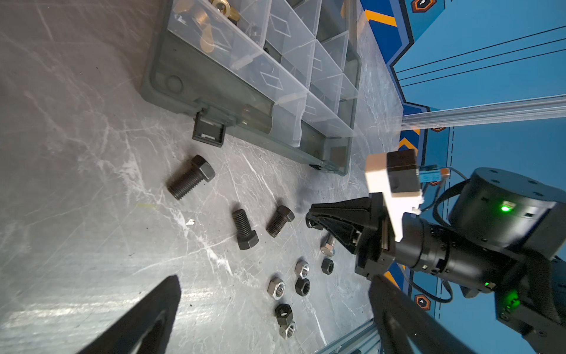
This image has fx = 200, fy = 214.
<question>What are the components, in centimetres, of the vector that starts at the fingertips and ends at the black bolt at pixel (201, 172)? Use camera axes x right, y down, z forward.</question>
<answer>(-6.8, -5.2, 8.9)</answer>
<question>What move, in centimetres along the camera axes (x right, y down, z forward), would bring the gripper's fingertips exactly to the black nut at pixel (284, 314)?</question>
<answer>(1.3, 15.0, 20.9)</answer>
